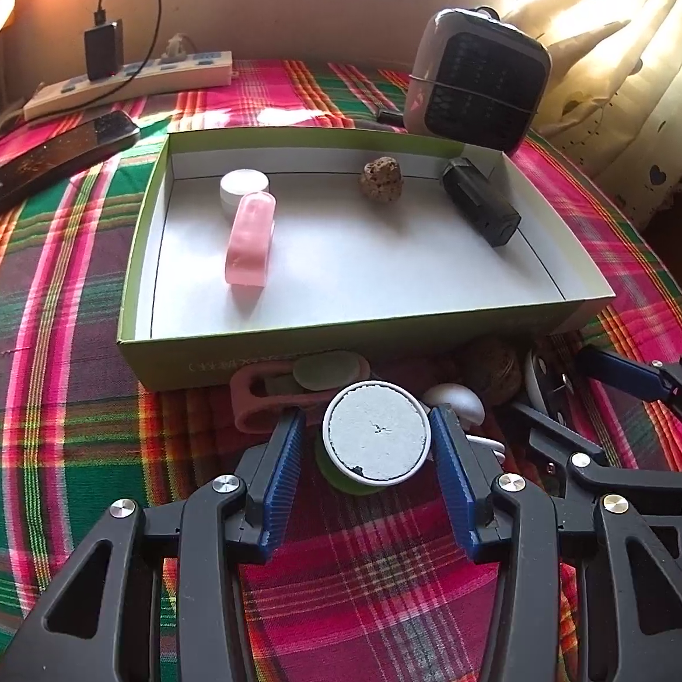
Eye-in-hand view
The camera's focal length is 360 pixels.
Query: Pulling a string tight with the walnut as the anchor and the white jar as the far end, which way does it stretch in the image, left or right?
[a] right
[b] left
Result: b
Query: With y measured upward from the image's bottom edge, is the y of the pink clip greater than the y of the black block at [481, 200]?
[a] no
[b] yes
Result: a
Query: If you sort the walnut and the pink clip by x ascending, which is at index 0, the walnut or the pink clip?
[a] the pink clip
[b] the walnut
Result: a
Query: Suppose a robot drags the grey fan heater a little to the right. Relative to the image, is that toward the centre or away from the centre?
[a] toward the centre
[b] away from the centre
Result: b
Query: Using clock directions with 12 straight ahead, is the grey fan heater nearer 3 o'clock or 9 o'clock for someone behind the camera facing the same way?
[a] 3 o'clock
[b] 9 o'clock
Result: a
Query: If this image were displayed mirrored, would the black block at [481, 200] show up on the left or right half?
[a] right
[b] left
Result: b
